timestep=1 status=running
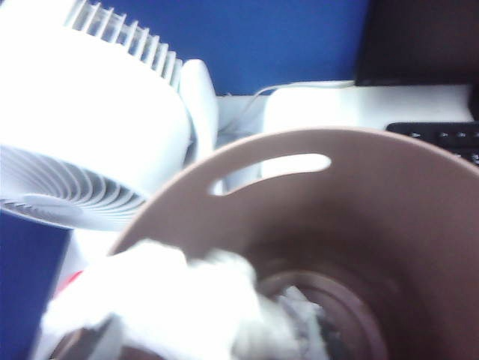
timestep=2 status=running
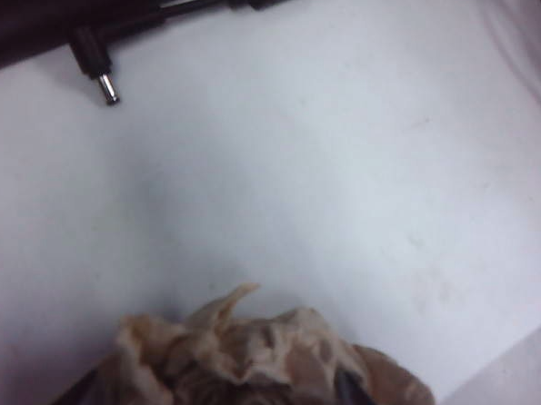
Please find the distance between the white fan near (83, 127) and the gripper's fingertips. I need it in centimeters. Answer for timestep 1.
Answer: 19 centimetres
